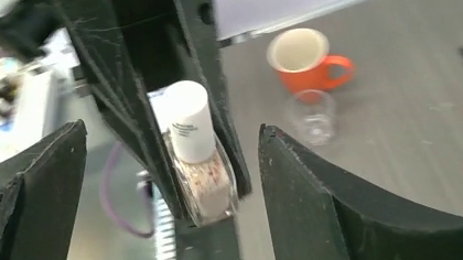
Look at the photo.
> Is the white cap seen at (192, 133) within 3 centimeters of the gripper's line of approach? Write 1 for yes and 0 for no.
1
